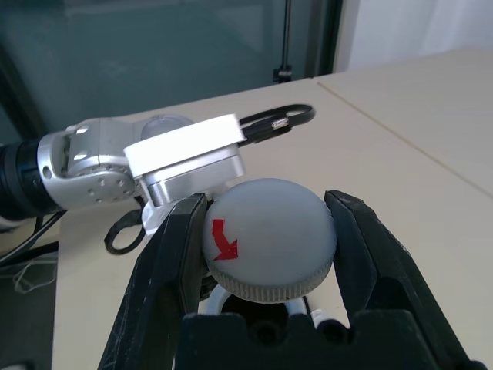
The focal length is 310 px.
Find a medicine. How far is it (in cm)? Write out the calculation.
Pixel: (269, 243)
Endpoints: (202, 240), (336, 240)
Size in pixels = 336 - 202 = 134 px
True size: about 4.7 cm
Depth = focal length * true size / size in pixels = 310 * 4.7 / 134 = 10.9 cm
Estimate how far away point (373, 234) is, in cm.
9.1
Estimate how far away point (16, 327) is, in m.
1.059
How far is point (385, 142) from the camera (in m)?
0.610
